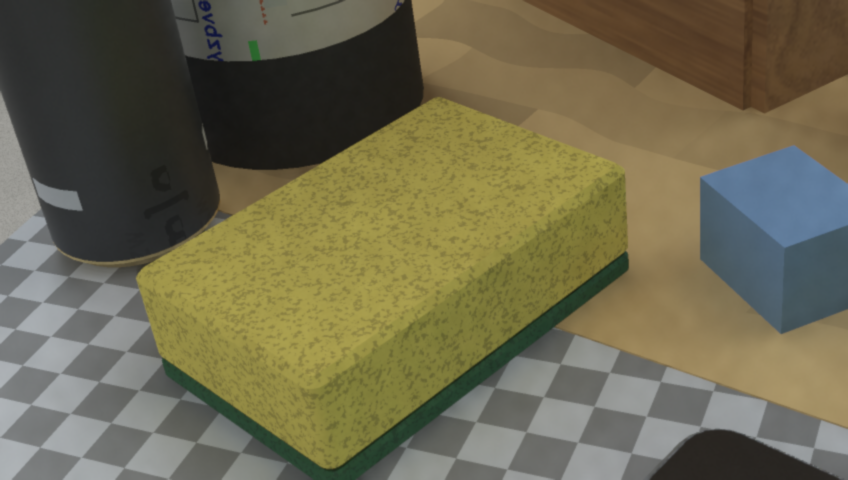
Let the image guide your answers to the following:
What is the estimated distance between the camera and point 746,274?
1.097 feet

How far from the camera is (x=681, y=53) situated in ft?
1.430

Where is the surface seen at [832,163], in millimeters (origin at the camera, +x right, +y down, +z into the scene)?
(122, -23, 388)

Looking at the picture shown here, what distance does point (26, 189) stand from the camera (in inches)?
76.55

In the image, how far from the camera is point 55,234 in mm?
389

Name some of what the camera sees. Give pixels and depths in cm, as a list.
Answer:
- block (778, 236): 31.6 cm

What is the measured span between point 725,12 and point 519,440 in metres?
0.171

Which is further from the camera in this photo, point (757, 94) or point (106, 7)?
point (757, 94)

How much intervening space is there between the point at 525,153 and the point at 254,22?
0.333 ft

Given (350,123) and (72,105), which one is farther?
(350,123)

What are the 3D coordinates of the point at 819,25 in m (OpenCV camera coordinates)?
(0.126, -0.068, 0.412)

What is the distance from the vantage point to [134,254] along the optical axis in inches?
15.06

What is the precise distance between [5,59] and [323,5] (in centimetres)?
9.7

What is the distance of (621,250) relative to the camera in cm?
35.0

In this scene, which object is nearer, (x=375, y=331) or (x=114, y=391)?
(x=375, y=331)

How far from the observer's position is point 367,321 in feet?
0.973

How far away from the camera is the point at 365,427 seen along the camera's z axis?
29.8 cm

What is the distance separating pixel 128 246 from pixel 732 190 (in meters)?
0.173
